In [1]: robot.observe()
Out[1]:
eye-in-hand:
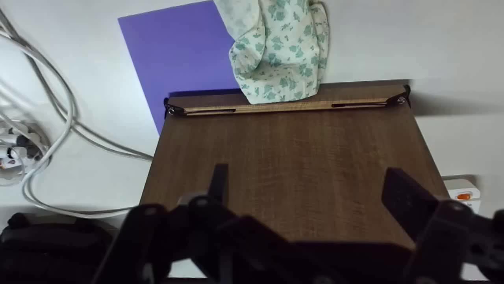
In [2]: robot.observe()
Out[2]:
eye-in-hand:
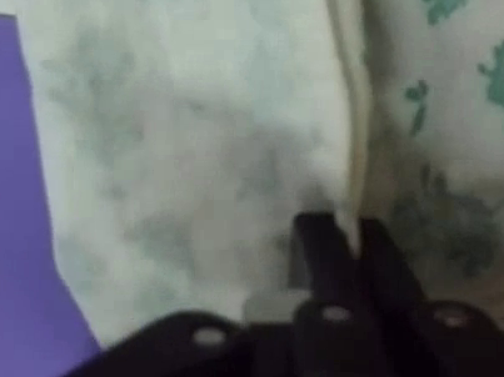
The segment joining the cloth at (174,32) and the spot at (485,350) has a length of 8.5 centimeters.
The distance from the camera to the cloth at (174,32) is 17.4 centimeters.
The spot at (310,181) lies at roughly 16.8 centimeters from the camera.
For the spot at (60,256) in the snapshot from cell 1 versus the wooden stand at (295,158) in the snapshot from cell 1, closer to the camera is the wooden stand at (295,158) in the snapshot from cell 1.
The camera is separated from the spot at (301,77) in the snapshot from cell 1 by 43.6 centimeters.
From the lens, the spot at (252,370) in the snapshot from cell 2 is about 12.3 centimeters away.
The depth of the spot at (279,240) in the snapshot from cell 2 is 17.2 centimeters.
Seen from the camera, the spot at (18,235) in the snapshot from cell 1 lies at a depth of 64.9 centimeters.
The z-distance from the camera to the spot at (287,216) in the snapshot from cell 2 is 17.1 centimeters.
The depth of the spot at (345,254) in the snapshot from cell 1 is 9.0 centimeters.
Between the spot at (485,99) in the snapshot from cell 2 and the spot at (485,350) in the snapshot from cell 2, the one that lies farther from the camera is the spot at (485,99) in the snapshot from cell 2.
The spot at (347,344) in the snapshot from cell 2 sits 12.2 centimeters from the camera.
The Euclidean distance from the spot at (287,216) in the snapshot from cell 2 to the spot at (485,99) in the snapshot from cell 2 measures 4.1 centimeters.
